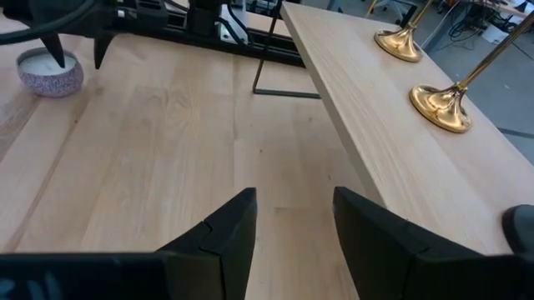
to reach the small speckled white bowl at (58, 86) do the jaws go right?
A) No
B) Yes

A)

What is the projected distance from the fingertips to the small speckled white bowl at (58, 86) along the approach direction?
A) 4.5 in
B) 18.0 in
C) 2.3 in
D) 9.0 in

D)

